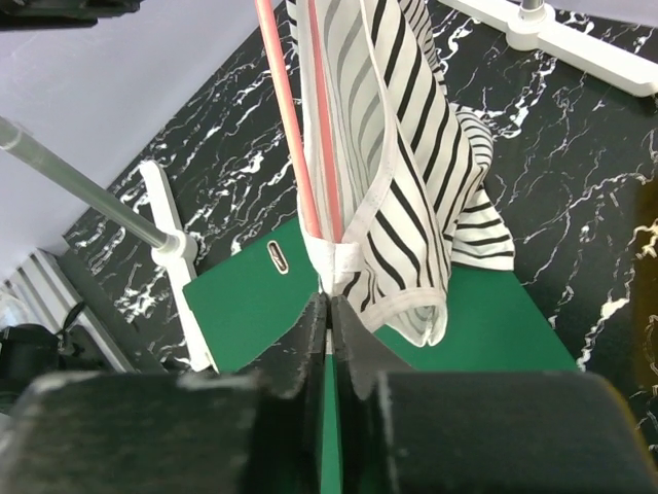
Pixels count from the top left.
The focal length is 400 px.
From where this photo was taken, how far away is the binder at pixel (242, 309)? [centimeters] Maybe 43.7 centimeters.
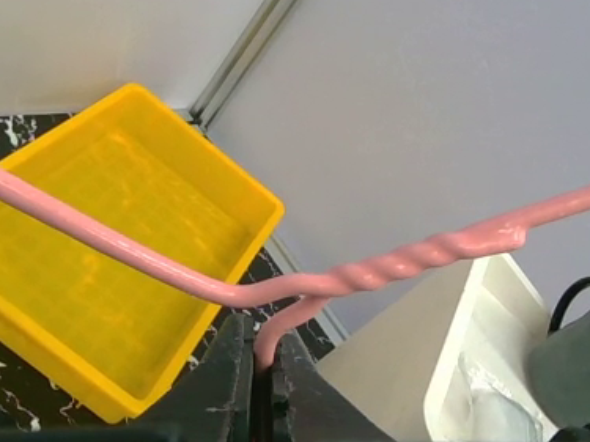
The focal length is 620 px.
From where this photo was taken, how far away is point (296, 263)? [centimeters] Maybe 89.6 centimeters.
